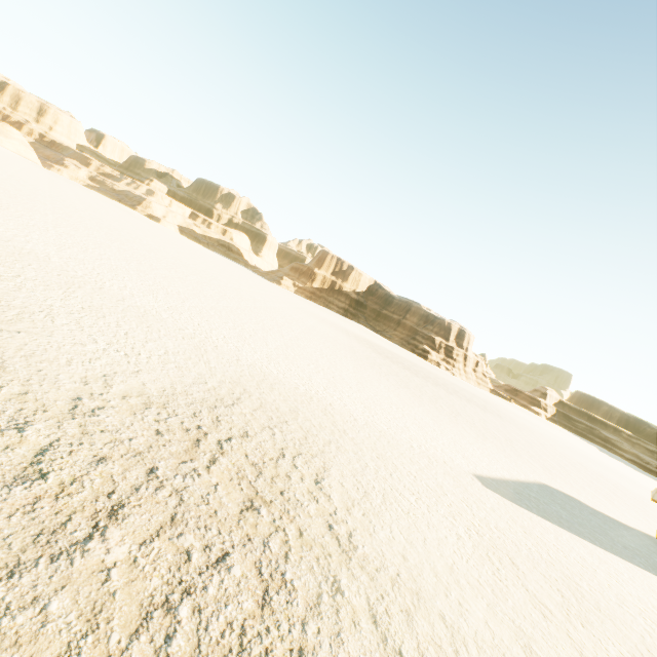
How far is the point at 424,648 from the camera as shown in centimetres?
324

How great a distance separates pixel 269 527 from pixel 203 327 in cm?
809

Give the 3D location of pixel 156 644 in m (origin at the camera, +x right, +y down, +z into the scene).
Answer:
(-1.18, 2.16, 2.25)

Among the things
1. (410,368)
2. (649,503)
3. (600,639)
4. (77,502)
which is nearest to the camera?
(77,502)

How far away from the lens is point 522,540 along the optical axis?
6.88 m

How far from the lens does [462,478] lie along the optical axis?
8844mm

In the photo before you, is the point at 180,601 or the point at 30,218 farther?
the point at 30,218

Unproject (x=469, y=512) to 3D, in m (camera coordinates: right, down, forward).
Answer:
(2.98, 3.89, 6.93)

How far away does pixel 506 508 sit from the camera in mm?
8289

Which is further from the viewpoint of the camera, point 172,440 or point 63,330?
point 63,330

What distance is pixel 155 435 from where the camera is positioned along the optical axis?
4348mm

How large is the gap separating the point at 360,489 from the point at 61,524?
165 inches

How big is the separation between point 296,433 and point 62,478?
12.9ft

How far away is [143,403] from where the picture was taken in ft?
16.1

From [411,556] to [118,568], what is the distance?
363cm

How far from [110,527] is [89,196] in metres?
73.7

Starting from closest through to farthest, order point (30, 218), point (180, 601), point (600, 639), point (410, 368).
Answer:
point (180, 601)
point (600, 639)
point (30, 218)
point (410, 368)

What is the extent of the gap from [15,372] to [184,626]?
3.81 meters

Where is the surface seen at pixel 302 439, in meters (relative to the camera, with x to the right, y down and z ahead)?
(-0.51, 2.16, 6.37)

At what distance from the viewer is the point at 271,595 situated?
2.99 m

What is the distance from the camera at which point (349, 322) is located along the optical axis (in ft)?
253

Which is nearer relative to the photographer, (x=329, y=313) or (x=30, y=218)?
(x=30, y=218)

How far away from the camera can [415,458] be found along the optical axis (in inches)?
337
